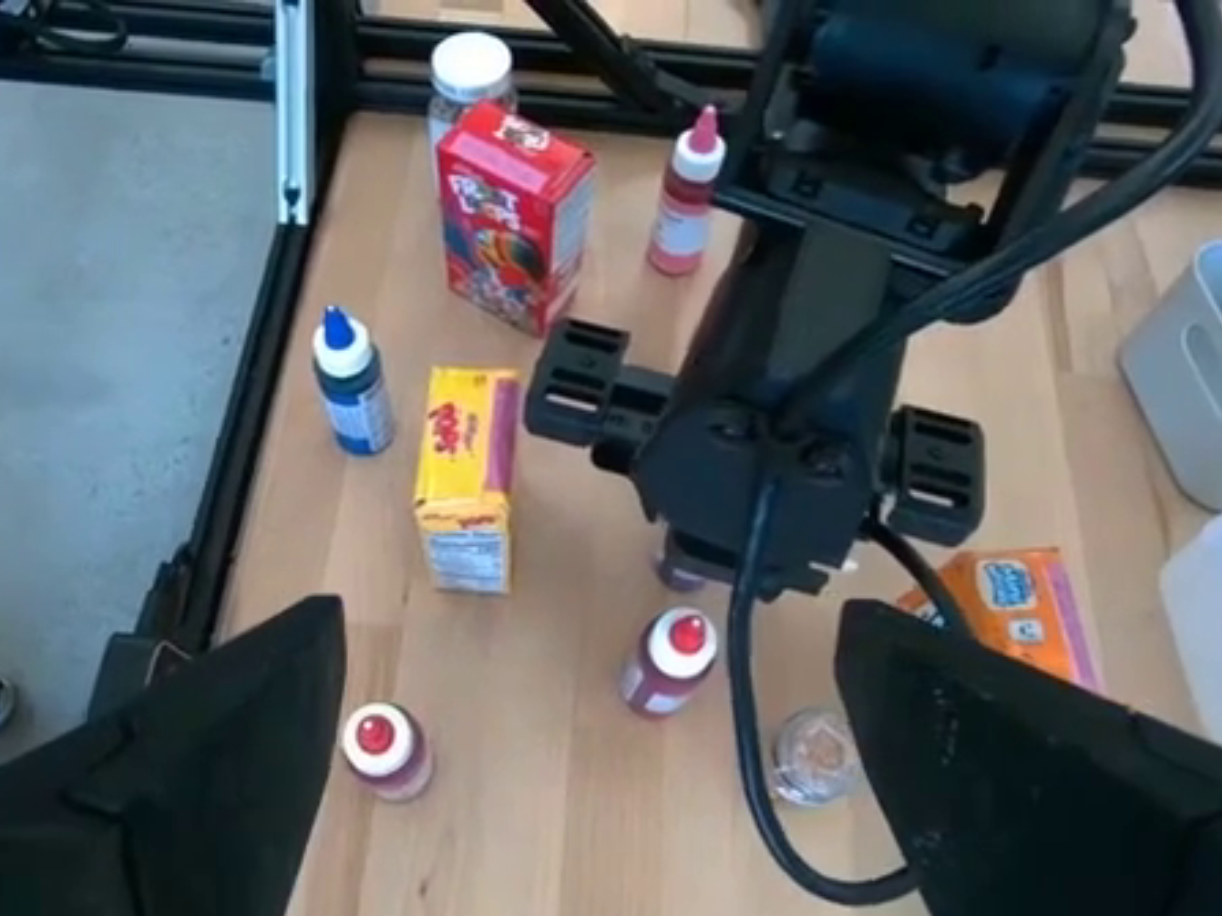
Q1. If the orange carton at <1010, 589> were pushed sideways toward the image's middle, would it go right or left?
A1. left

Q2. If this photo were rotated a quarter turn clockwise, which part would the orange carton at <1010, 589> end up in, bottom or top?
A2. bottom

